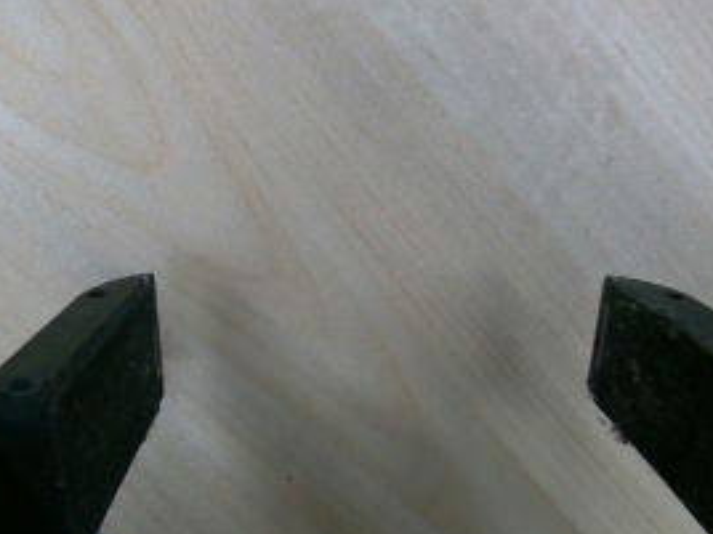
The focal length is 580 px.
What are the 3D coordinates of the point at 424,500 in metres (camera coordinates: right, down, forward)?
(0.014, 0.049, 0.121)

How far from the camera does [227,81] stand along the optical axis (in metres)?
0.11

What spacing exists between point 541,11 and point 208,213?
7.4 cm

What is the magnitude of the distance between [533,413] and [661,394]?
0.148 feet

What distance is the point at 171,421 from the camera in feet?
0.37

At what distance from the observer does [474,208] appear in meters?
0.11

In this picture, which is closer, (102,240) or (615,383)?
(615,383)

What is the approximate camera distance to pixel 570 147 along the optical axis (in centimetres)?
11.5

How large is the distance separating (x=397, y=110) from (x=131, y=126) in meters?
0.05

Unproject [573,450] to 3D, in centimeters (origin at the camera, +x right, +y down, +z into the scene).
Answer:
(4.5, 3.8, 12.3)

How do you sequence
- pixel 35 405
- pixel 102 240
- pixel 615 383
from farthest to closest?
pixel 102 240 → pixel 615 383 → pixel 35 405

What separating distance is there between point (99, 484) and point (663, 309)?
0.251 feet

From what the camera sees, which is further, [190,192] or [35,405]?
[190,192]

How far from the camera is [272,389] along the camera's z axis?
115mm

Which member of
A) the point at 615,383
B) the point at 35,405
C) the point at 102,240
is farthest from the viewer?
the point at 102,240

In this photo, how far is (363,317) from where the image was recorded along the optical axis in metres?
0.12

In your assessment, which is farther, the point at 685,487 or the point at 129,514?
the point at 129,514

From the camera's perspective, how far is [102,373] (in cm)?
7.2

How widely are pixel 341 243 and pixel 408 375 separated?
1.18 inches

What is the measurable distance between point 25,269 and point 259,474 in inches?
2.41

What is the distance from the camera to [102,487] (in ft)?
0.23

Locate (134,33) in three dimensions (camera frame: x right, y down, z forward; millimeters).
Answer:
(-41, -43, 104)

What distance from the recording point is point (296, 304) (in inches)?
4.46
